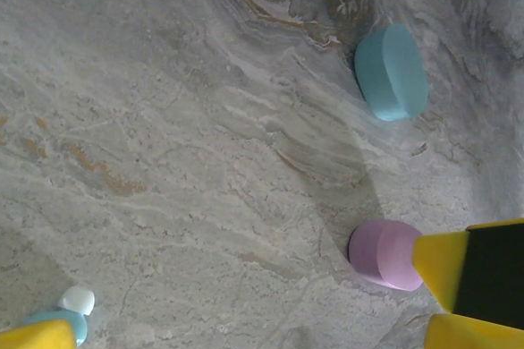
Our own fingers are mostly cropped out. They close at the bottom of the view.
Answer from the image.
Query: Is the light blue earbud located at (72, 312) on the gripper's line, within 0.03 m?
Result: nope
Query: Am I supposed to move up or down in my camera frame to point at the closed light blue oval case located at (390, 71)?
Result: up
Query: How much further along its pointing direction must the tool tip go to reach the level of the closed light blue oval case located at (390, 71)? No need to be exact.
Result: roughly 0.15 m
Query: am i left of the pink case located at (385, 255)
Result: yep
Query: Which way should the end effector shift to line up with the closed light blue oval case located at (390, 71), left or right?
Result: right
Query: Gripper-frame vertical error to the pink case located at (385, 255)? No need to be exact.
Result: down 0.05 m
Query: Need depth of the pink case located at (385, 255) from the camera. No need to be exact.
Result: roughly 0.21 m
